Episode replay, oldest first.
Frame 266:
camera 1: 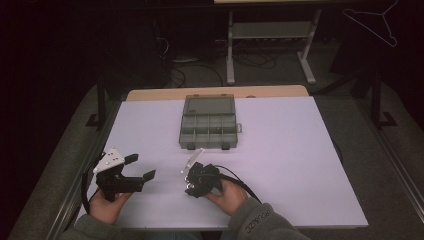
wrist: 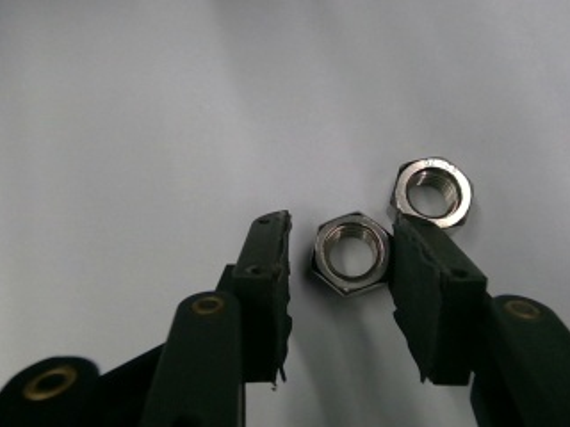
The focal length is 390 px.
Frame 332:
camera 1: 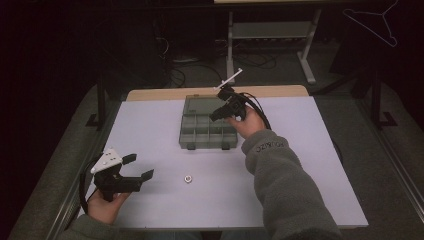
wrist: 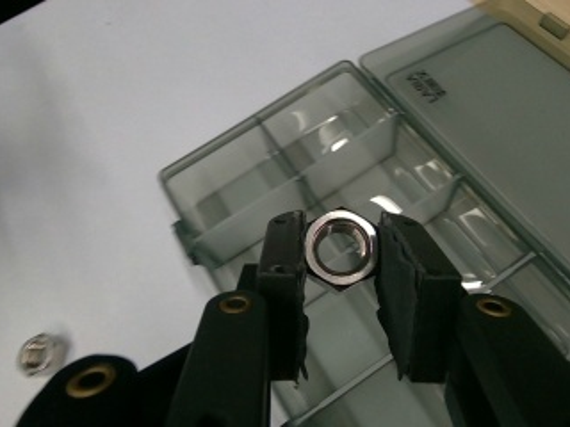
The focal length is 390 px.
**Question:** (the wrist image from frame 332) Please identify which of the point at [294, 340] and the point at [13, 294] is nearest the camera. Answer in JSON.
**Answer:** {"value": "point at [294, 340]"}

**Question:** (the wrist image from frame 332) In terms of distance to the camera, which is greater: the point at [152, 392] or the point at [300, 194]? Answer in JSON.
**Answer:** {"value": "point at [300, 194]"}

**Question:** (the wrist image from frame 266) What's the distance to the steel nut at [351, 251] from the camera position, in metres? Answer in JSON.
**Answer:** {"value_m": 0.11}

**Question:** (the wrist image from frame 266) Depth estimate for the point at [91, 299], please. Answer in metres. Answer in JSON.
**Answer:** {"value_m": 0.12}

